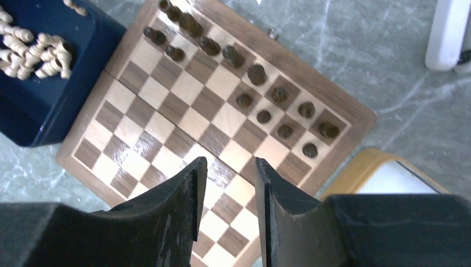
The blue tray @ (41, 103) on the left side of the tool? yes
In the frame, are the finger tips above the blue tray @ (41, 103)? no
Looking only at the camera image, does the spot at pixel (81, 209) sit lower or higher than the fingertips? lower
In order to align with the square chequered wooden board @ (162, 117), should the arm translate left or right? left
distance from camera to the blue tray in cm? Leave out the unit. 33.7
